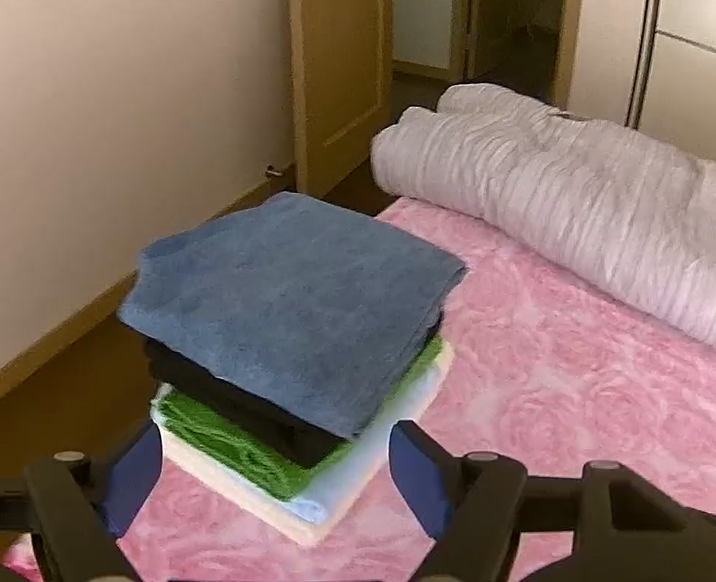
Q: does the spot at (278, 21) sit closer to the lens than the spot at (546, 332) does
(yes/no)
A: No
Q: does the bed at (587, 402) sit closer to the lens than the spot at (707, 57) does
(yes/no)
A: Yes
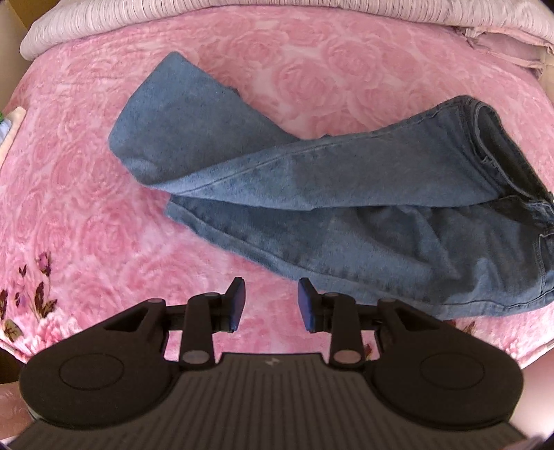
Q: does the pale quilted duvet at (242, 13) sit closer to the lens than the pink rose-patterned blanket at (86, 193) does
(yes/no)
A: No
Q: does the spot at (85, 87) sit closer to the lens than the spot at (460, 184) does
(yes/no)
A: No
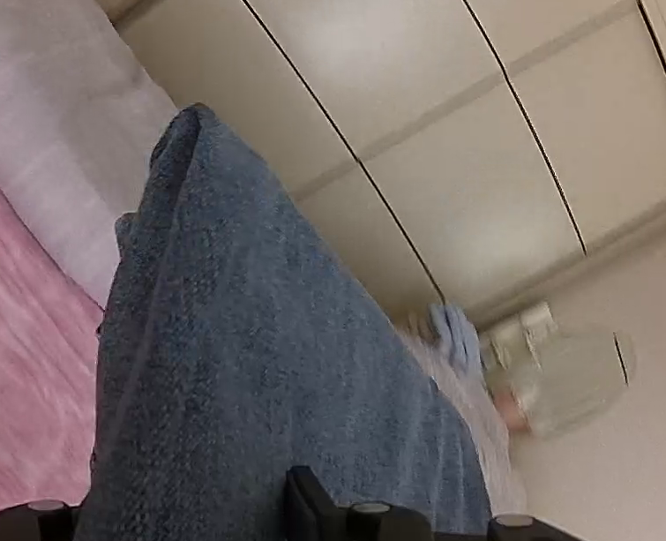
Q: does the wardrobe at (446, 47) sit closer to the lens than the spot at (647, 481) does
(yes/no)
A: No
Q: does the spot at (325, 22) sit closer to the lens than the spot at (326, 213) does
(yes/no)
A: Yes
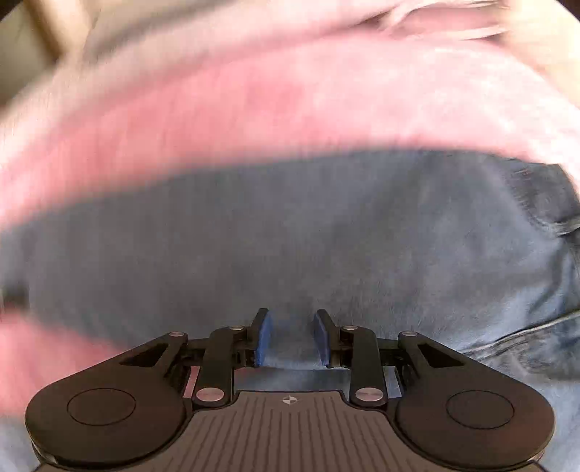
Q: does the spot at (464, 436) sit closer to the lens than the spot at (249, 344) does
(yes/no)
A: Yes
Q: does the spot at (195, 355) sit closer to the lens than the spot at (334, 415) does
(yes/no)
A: No
